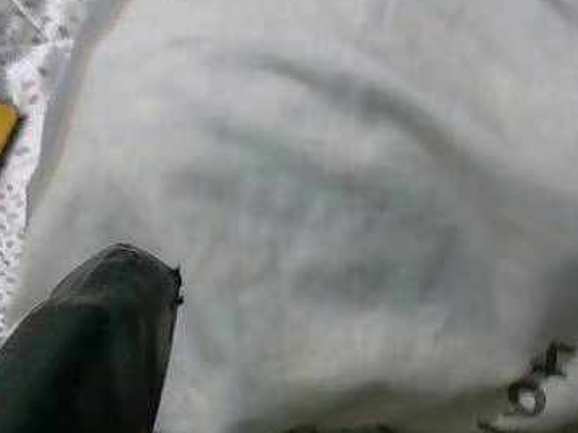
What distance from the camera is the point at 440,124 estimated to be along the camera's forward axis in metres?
0.212

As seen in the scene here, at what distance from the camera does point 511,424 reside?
0.241 m

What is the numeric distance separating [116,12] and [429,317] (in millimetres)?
179

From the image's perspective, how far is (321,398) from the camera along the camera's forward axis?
227mm

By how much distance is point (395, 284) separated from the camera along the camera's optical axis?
0.742ft

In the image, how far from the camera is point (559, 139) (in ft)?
0.667

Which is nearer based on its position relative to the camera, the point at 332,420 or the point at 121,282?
the point at 121,282

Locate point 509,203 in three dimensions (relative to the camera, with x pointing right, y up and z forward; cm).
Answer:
(7.2, 0.4, 20.7)

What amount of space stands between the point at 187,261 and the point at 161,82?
66mm

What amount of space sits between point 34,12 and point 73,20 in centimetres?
2.5

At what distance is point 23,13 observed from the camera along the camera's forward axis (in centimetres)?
46.5

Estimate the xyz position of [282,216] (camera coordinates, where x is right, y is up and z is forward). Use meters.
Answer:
(-0.002, 0.000, 0.227)

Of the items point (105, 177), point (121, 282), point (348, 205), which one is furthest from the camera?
point (105, 177)

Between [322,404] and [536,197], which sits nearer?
[536,197]

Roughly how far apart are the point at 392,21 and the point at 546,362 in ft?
0.440

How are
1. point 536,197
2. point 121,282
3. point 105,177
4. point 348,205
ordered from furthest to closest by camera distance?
point 105,177 → point 348,205 → point 536,197 → point 121,282

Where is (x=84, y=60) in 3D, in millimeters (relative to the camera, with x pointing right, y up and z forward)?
(-81, 62, 273)

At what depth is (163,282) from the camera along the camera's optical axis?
9.8cm

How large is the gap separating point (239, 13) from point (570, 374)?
0.586 feet

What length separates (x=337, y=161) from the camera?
22.2 centimetres

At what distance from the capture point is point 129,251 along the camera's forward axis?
0.099m
